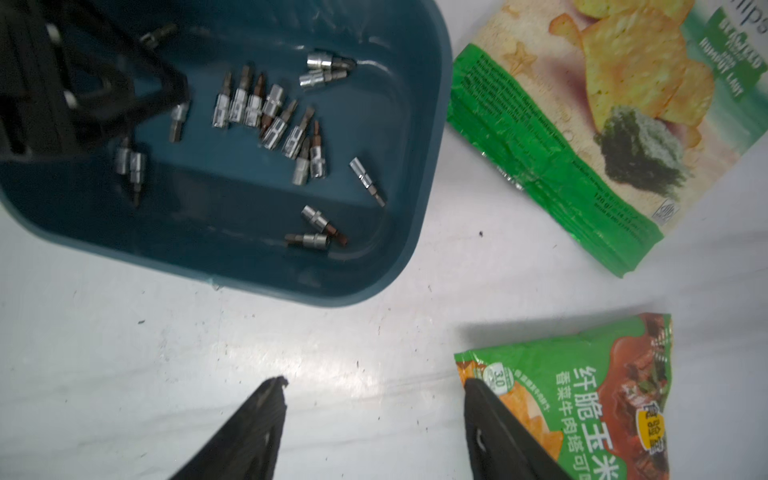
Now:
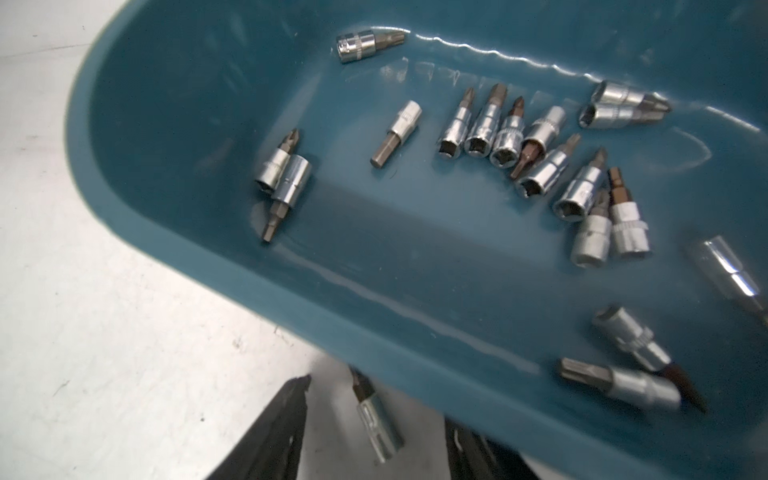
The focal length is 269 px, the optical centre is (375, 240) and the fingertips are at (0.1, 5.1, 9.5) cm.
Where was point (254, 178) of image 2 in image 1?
[113, 170]
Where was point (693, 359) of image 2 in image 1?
[348, 219]
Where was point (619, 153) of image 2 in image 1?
[322, 106]
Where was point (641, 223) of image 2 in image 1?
[321, 159]
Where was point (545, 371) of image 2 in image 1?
[281, 241]
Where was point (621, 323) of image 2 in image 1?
[306, 212]
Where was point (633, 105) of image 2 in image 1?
[323, 71]
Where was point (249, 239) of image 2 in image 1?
[125, 208]
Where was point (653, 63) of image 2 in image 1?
[334, 33]
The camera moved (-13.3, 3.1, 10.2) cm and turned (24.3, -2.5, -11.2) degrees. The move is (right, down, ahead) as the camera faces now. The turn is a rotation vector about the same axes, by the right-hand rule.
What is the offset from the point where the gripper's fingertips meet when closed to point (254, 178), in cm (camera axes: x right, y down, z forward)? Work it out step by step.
In image 1: (113, 170)
Lens distortion: small
Without the rotation = (113, 170) rotated by (-24.3, 2.5, 11.2) degrees = (154, 241)
Disparity in x = 154 - 254 = -100 px
Pixels from centre = 154 - 375 = -221 px
Depth = (focal length * move right - pixels from centre * move ahead) / disparity = (269 * (-13.3) - (-221) * 10.2) / (-100) = (-3577.7 - (-2254.2)) / (-100) = -1323.5 / (-100) = 13.2 cm
Right of the camera ~ -6.0 cm
Down from the camera ~ -2.9 cm
From the fingertips = (right, down, depth) - fingertips = (-6.0, -2.9, 13.2) - (0.1, 5.1, 9.5) = (-6.1, -8.0, 3.7) cm
Between the fingers? no
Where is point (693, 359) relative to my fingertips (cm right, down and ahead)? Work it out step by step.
In image 1: (348, 219)
Lens distortion: small
Without the rotation = (348, 219) rotated by (-24.3, 2.5, 11.2) degrees = (352, 332)
Disparity in x = 352 - 693 = -341 px
Pixels from centre = 352 - 375 = -23 px
Depth = (focal length * move right - pixels from centre * move ahead) / disparity = (269 * (-13.3) - (-23) * 10.2) / (-341) = (-3577.7 - (-234.6)) / (-341) = -3343.1 / (-341) = 9.8 cm
Right of the camera ~ 11.6 cm
Down from the camera ~ 4.1 cm
From the fingertips = (right, down, depth) - fingertips = (11.6, 4.1, 9.8) - (0.1, 5.1, 9.5) = (11.5, -1.0, 0.3) cm
Between the fingers? no
